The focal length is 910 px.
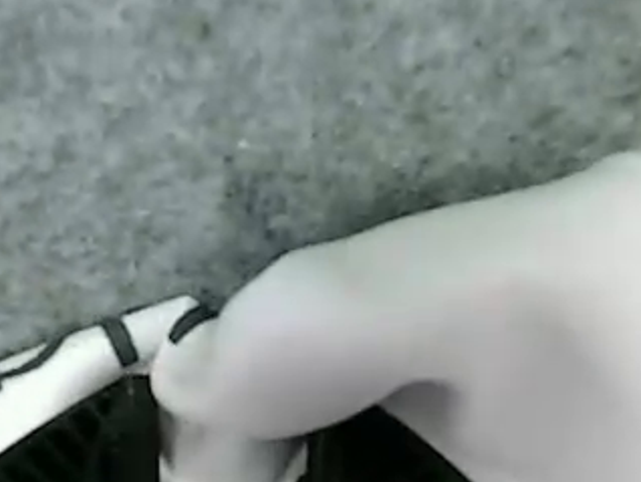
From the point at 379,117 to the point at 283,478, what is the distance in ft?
0.164

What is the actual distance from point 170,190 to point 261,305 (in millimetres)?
18

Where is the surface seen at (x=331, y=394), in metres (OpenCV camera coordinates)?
(0.001, 0.019, 0.114)

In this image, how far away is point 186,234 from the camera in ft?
0.374

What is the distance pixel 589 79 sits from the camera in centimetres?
11.3

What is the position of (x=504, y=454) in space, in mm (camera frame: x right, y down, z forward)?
(24, 28, 126)

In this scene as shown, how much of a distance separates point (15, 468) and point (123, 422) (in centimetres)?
1.5

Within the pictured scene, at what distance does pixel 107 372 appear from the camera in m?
0.117

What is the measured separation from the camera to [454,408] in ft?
0.399

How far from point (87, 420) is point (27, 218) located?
2.7cm

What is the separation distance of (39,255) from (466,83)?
0.056 m

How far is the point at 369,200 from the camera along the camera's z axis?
11.5cm

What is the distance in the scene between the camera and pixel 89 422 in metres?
0.113

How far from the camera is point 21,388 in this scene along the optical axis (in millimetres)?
116

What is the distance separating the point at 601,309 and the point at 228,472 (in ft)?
0.166

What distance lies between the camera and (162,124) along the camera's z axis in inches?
4.24

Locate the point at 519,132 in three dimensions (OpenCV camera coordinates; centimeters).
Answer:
(2.3, -1.3, 11.5)

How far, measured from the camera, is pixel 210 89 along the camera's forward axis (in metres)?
0.107
